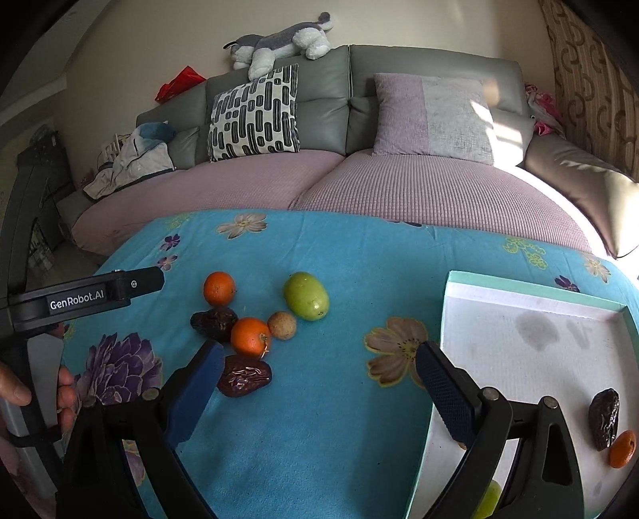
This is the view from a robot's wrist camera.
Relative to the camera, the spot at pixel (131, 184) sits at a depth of 1.005 m.
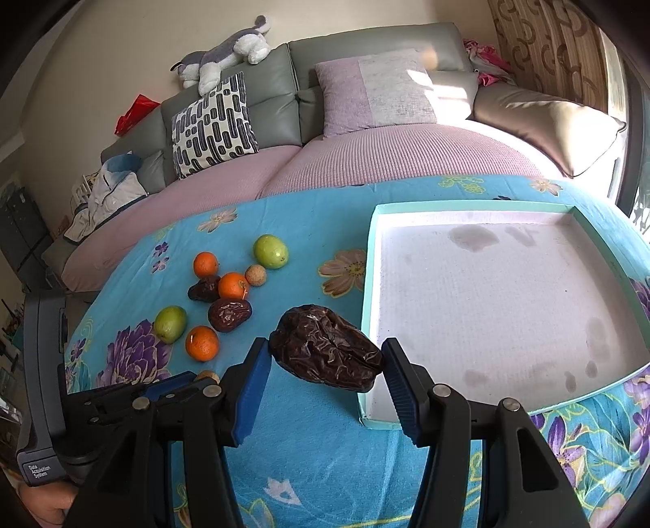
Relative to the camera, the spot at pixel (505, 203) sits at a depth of 0.232 m.
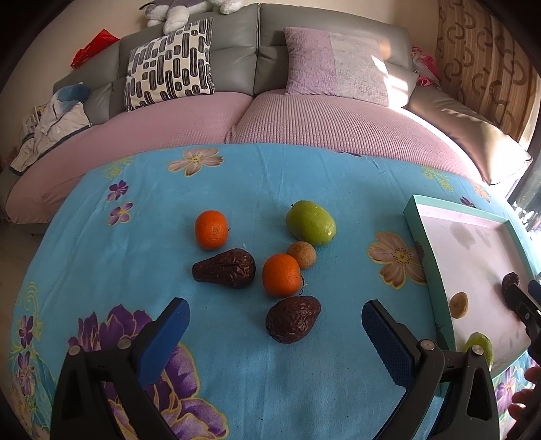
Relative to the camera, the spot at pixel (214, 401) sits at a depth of 0.114 m.
